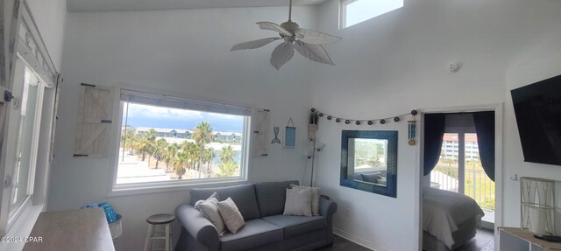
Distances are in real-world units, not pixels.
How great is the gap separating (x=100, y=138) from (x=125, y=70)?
827 millimetres

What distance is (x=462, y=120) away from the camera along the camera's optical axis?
5246 millimetres

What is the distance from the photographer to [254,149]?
13.7 feet

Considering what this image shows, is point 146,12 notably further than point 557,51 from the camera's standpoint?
Yes

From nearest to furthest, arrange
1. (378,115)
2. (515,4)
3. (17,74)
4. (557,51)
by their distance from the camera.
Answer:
(17,74) < (557,51) < (515,4) < (378,115)

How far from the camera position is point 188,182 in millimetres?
3539

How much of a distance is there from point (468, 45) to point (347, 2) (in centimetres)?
224

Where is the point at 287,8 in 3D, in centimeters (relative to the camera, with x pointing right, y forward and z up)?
(13, 458, 208)

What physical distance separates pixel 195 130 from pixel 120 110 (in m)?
0.97

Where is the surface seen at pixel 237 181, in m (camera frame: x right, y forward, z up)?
(-0.67, 4.02, -0.87)

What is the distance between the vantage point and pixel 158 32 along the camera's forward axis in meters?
3.25

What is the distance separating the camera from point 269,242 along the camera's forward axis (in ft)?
10.1

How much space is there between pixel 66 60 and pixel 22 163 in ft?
4.03

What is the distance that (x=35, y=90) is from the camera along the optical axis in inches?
81.9

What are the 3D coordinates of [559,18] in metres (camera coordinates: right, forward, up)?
(2.69, 2.49, 1.03)

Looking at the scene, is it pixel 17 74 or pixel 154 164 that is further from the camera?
pixel 154 164

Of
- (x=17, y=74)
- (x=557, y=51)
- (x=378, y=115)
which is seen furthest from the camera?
(x=378, y=115)

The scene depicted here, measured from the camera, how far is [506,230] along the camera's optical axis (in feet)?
7.71

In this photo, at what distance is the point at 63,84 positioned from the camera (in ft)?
8.75

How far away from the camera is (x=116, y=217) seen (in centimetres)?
269

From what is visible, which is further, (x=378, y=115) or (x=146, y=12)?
(x=378, y=115)

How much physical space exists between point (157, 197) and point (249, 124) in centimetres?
167

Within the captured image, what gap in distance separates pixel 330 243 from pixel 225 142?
2.19 metres
